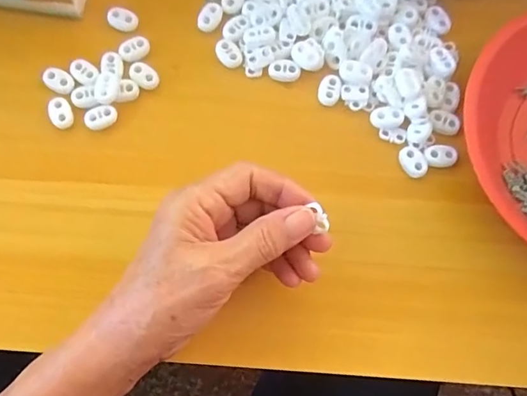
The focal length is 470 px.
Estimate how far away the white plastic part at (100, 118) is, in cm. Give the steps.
Edge pixels: (83, 118), (117, 118)
True size ≈ 2.3 cm
Size in the image = 117 - 83 = 34 px
Depth = focal length * true size / size in the image = 470 * 2.3 / 34 = 31.8 cm
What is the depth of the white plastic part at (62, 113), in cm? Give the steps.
Edge pixels: (60, 96), (60, 129)
True size ≈ 2.3 cm
Size in the image = 129 - 96 = 33 px
Depth = focal length * true size / size in the image = 470 * 2.3 / 33 = 32.8 cm
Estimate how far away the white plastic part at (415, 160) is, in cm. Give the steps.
Edge pixels: (402, 147), (423, 176)
True size ≈ 2.4 cm
Size in the image = sqrt((423 - 402)^2 + (176 - 147)^2) = 36 px
Depth = focal length * true size / size in the image = 470 * 2.4 / 36 = 31.3 cm
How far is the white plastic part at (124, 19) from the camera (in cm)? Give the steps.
Edge pixels: (106, 19), (138, 19)
True size ≈ 2.3 cm
Size in the image = 138 - 106 = 32 px
Depth = focal length * true size / size in the image = 470 * 2.3 / 32 = 33.8 cm
